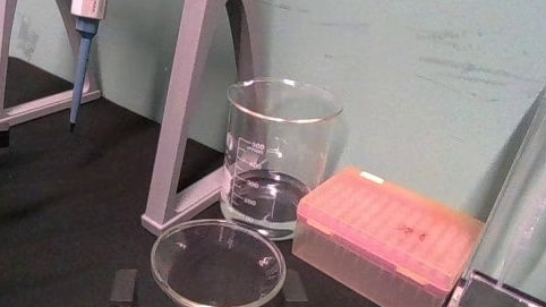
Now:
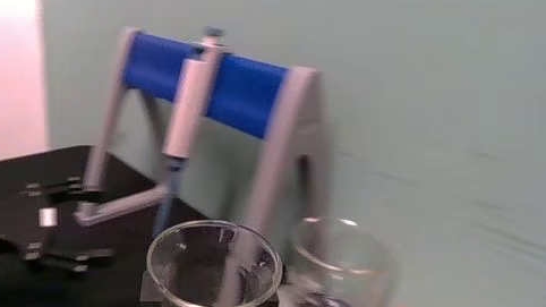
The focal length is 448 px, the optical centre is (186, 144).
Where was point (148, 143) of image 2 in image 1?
[64, 39]
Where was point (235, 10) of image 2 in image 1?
out of view
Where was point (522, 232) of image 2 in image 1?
[479, 60]
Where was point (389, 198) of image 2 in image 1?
[333, 50]
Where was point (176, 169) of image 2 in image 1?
[87, 35]
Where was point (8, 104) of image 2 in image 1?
out of view
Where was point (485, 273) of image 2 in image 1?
[437, 115]
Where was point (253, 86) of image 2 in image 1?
out of view
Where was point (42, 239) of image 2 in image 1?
out of view
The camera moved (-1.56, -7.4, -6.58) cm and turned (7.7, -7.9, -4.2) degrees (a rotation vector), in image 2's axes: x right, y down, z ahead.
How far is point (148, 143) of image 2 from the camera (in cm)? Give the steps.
In image 1: (64, 39)
Lens distortion: small
Corrected for the turn = (64, 39) rotated by (-7.7, 7.9, 4.2) degrees = (136, 97)
Parallax in y = 97 − 143 = -46 px
Pixels from centre = 97 − 144 = -47 px
Depth = (focal length × move down − pixels from centre × move ahead) ÷ parallax = (448 × (-7.4) − (-47) × (-6.58)) ÷ (-46) = (-3315.2 − 309.26) ÷ (-46) = -3624.46 ÷ (-46) = 78.8 cm
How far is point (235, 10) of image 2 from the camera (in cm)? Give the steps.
In image 1: out of view, so can't triangulate
Estimated depth ≈ 56.4 cm
